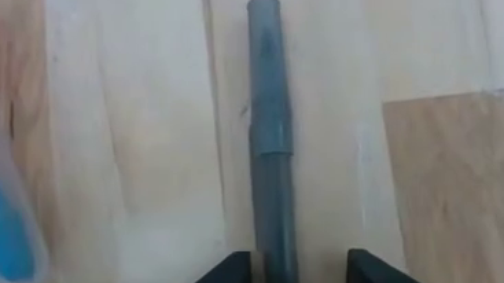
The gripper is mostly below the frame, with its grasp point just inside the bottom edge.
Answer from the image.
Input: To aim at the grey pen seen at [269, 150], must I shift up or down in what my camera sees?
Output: Up
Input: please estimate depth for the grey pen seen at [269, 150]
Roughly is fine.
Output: Around 4 in
